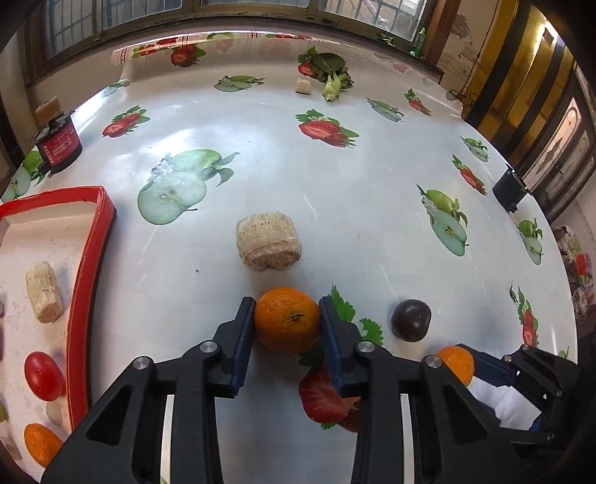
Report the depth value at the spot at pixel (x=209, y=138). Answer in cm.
Around 21.0 centimeters.
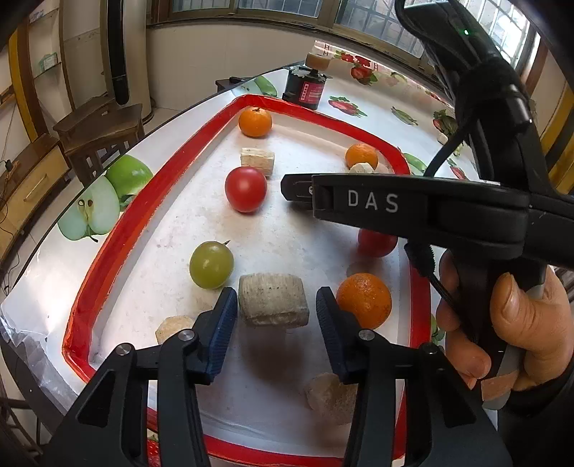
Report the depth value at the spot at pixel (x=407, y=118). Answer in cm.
Around 40.7 centimeters.
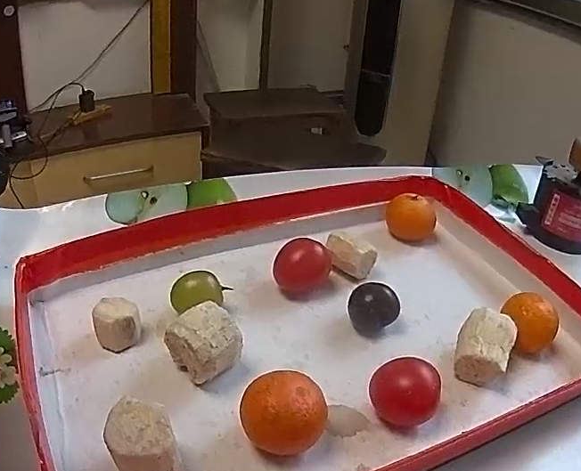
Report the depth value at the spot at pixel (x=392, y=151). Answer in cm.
Around 213.3 centimeters.
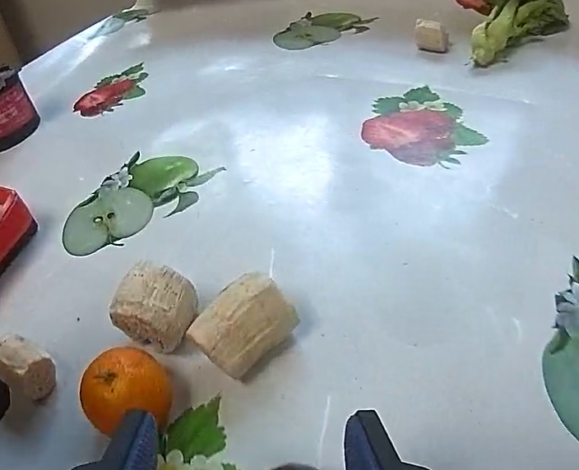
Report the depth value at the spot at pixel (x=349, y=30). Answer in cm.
Around 42.5 centimeters.
